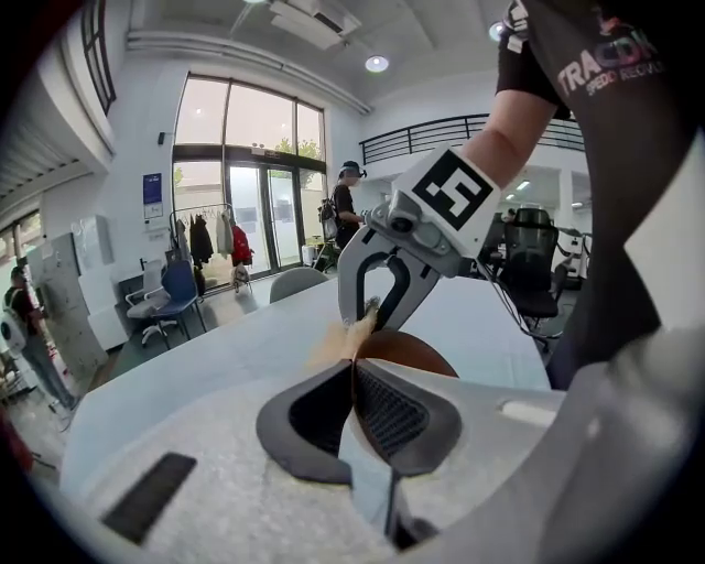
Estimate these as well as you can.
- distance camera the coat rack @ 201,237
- ~197 cm
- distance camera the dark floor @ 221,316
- ~182 cm
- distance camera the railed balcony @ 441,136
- ~302 cm
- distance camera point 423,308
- ~43 cm
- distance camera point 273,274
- ~346 cm
